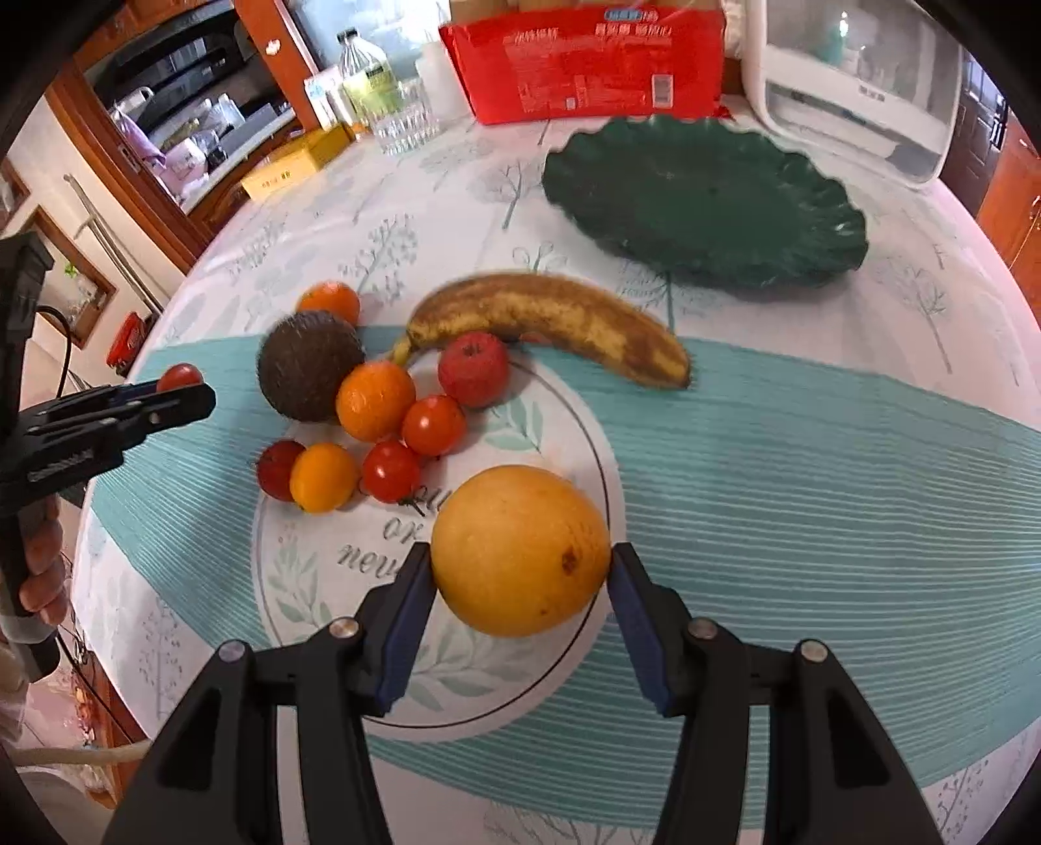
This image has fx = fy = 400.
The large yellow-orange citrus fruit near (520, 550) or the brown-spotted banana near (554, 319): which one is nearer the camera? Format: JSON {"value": "large yellow-orange citrus fruit"}
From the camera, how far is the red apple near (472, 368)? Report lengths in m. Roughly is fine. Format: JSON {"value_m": 0.17}
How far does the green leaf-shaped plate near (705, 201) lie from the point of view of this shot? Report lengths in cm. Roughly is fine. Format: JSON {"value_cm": 22}
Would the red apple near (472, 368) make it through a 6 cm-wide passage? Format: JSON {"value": true}
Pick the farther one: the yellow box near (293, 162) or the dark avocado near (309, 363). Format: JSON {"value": "yellow box"}
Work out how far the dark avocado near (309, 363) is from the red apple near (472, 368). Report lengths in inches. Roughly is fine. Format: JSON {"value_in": 3}
